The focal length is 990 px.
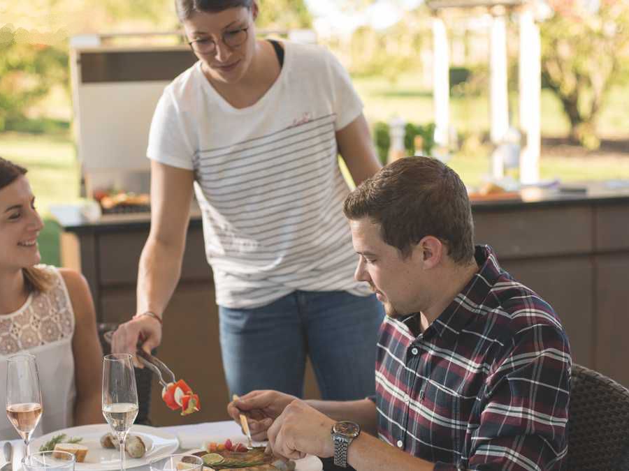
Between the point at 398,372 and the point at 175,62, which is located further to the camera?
the point at 175,62

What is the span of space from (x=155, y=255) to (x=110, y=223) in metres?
1.02

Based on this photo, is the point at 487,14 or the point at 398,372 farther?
the point at 487,14

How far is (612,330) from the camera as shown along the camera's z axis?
3.82 metres

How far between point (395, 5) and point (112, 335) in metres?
6.90

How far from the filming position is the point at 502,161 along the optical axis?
4.34 metres

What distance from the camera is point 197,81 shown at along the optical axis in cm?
229

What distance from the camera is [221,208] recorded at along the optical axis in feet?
7.67

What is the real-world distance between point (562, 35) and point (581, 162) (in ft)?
3.76

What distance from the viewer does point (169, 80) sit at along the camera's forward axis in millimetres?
3714

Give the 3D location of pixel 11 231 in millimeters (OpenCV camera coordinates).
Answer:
(-666, -9, 2193)

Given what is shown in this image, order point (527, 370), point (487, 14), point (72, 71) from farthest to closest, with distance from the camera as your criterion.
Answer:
1. point (487, 14)
2. point (72, 71)
3. point (527, 370)

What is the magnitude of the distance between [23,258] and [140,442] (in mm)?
715

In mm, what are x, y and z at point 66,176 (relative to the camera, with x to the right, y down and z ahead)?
(-2083, -492, 8352)

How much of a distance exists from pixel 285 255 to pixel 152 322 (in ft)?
1.28

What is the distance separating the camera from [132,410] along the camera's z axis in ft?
5.04

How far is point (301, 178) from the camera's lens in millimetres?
2288

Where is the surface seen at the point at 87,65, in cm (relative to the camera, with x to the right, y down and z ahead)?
(-83, -62, 362)

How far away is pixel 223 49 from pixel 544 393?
104 centimetres

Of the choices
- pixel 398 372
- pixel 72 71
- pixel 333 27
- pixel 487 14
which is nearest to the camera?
pixel 398 372

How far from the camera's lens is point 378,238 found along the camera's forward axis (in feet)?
5.10

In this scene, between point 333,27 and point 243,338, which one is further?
point 333,27

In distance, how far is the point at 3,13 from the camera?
25.3 ft
